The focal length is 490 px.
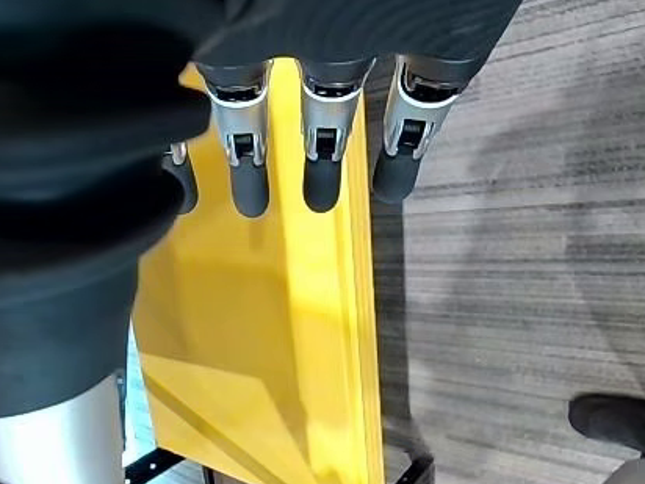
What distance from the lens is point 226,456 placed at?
72.7 centimetres

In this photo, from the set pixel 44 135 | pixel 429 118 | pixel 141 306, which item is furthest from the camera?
pixel 141 306

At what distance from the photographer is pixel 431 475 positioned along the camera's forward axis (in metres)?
0.727

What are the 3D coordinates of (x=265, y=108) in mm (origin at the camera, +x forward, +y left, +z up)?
(151, 17, 39)

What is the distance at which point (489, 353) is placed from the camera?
0.661m

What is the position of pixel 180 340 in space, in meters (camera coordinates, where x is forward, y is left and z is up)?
(0.728, 0.214, -0.149)

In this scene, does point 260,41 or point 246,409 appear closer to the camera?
point 260,41

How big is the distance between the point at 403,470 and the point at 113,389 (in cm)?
79.9

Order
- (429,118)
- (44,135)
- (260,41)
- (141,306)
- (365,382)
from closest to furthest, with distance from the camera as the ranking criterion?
(44,135)
(260,41)
(429,118)
(365,382)
(141,306)

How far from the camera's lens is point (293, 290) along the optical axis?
573 millimetres

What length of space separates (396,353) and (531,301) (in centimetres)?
20.9

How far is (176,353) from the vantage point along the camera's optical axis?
741mm

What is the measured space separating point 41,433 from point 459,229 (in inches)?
25.12

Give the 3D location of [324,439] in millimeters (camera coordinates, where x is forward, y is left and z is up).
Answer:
(596, -3, -246)

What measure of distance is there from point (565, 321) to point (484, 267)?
11.4 centimetres

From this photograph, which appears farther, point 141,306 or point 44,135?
point 141,306

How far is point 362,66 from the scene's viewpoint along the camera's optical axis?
12.3 cm

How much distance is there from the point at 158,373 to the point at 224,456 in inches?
6.85

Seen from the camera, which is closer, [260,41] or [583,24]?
[260,41]

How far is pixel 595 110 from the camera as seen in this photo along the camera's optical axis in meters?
0.562

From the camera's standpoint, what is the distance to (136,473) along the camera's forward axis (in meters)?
0.798

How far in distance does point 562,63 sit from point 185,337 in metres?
0.590

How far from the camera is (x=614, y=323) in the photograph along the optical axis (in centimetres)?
58.0
